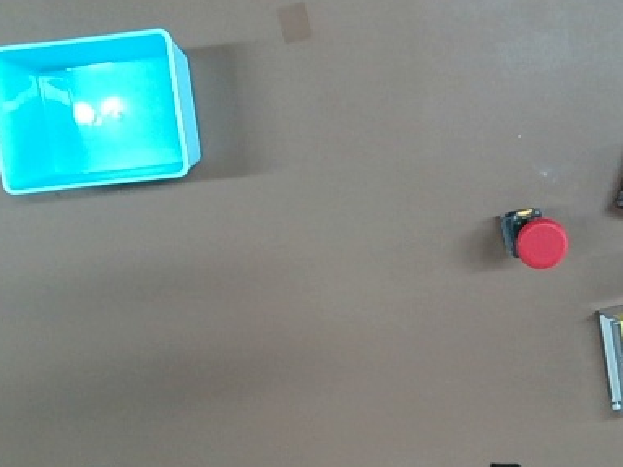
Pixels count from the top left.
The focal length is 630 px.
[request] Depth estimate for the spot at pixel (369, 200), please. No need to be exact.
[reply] approximately 54 centimetres
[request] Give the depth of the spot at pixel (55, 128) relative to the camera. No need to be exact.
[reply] approximately 55 centimetres
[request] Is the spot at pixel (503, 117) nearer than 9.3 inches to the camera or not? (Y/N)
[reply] N
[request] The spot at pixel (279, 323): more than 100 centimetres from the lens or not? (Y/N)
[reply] N
